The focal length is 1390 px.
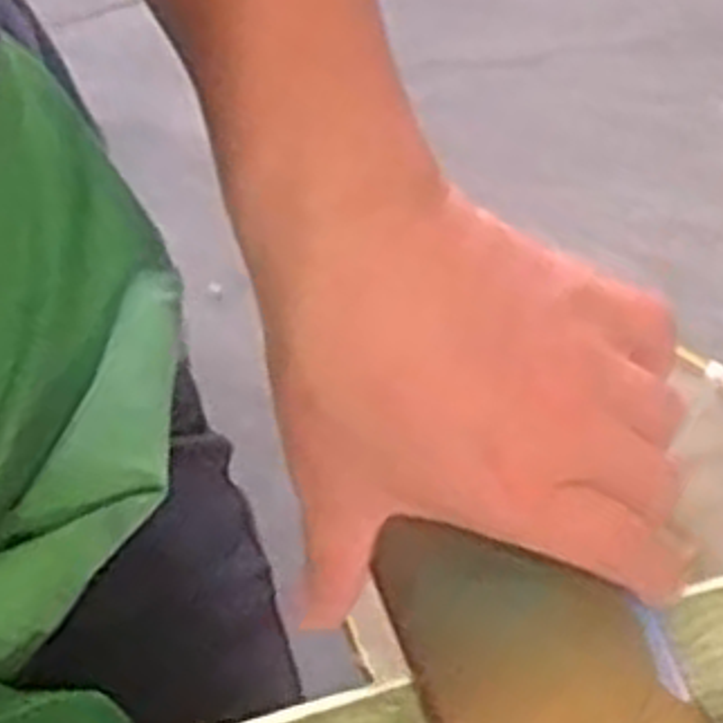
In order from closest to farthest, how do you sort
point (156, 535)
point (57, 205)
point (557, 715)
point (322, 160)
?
1. point (322, 160)
2. point (557, 715)
3. point (57, 205)
4. point (156, 535)

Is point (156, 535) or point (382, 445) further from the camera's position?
point (156, 535)

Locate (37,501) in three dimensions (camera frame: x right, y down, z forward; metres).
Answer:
(-0.107, 0.046, 0.456)

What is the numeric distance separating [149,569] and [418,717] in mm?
158

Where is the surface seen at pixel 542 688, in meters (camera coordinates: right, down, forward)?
(0.055, 0.099, 0.418)

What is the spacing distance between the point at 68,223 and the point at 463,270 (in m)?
0.178

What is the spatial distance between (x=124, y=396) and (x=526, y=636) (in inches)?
6.17

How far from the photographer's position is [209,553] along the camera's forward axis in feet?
1.786

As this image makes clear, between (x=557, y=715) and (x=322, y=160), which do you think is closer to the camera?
(x=322, y=160)

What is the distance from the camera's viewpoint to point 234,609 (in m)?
0.540

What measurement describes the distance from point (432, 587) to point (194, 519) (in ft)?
0.488

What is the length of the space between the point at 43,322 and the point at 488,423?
185 millimetres

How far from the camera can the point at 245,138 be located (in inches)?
14.54

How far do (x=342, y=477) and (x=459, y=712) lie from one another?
85 millimetres

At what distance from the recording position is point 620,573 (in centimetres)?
40.1

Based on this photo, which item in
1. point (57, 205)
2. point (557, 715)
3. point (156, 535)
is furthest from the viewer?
point (156, 535)

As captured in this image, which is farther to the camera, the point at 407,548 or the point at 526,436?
the point at 407,548

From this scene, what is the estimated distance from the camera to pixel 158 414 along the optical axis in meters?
0.471

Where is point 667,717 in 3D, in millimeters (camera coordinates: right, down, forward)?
(92, 107, 416)

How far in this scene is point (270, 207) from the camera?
369 mm

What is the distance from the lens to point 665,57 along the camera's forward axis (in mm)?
1052

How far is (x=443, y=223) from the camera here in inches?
14.83

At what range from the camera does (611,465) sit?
0.396m
